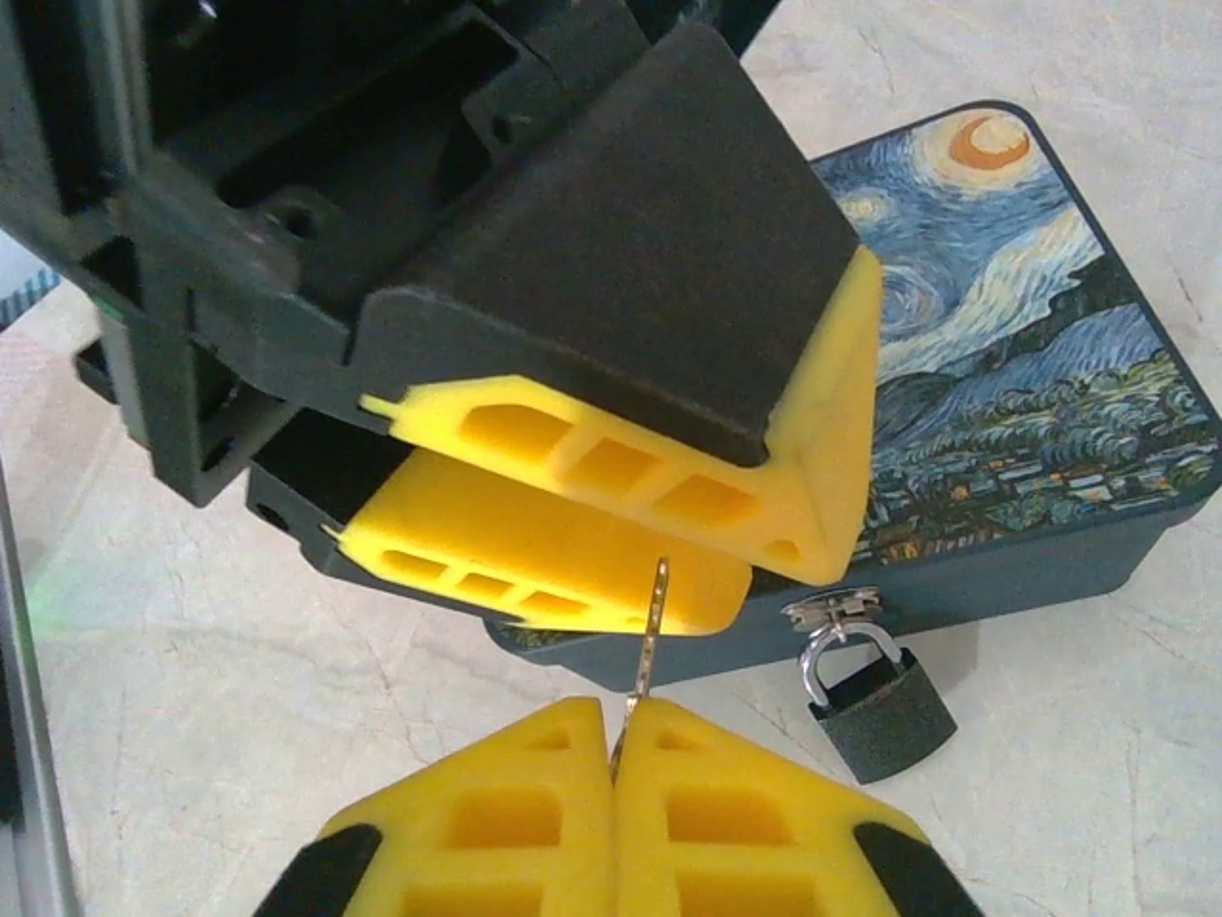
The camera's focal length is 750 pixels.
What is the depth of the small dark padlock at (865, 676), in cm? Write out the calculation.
Real size ≈ 3.1 cm
Edges: (810, 710), (908, 651)
Size in the image = √((908 − 810)² + (710 − 651)²) = 114 px
Depth = focal length × real size / size in the image = 750 × 3.1 / 114 = 20.4 cm
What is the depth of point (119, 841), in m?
0.30
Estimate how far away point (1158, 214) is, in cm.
25.7
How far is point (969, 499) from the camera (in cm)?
16.6
